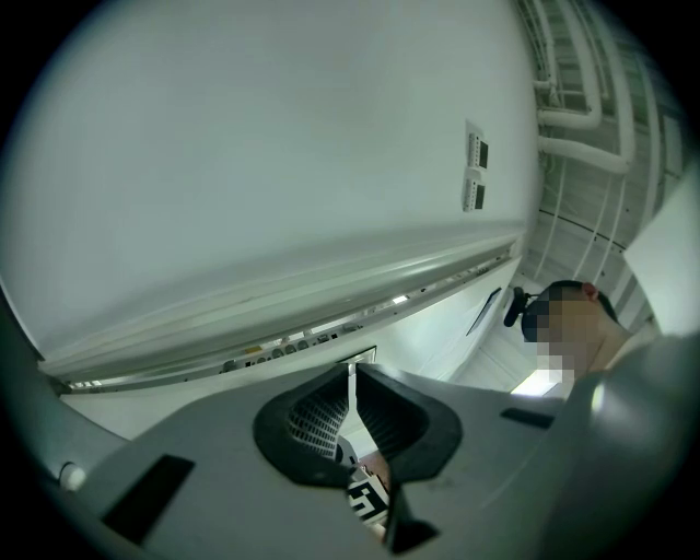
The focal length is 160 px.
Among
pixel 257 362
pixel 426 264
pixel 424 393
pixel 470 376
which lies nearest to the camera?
pixel 424 393

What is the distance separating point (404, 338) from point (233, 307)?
363 mm

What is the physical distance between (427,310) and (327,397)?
0.339m

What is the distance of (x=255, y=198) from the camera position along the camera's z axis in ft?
0.567

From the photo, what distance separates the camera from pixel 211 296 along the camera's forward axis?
0.627 feet

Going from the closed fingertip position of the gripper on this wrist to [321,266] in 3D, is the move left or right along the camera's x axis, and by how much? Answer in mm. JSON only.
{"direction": "left", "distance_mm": 63}

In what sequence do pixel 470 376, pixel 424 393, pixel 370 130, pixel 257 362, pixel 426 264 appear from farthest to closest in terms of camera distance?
pixel 470 376 > pixel 426 264 > pixel 257 362 > pixel 370 130 > pixel 424 393

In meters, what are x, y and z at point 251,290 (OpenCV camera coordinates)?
(-0.152, 0.015, 0.213)

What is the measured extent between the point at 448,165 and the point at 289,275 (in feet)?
1.234

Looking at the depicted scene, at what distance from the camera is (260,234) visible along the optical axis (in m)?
0.195

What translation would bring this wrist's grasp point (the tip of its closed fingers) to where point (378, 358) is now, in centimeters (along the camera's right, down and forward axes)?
(4.7, 13.8, 26.9)

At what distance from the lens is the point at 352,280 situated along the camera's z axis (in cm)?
27.7

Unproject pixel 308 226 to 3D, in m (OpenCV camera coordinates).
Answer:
(-0.067, -0.075, 0.219)

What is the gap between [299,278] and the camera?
0.239 metres

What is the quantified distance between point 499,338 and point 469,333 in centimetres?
65.5

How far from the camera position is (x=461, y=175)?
0.300 metres

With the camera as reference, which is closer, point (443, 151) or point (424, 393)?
point (424, 393)

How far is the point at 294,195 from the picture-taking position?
19.3 centimetres

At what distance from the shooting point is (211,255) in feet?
0.570

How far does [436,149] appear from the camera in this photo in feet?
0.815

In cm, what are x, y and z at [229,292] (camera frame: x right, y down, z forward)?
(-18.2, 1.8, 20.1)

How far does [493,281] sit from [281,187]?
27.87 inches

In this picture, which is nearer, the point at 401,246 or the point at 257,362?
the point at 257,362

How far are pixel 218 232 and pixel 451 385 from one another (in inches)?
10.55

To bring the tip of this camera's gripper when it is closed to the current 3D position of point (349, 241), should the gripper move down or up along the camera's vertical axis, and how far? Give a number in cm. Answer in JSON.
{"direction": "up", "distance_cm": 11.5}

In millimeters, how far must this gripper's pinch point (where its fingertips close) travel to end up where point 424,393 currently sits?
51

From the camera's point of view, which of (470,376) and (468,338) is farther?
(470,376)
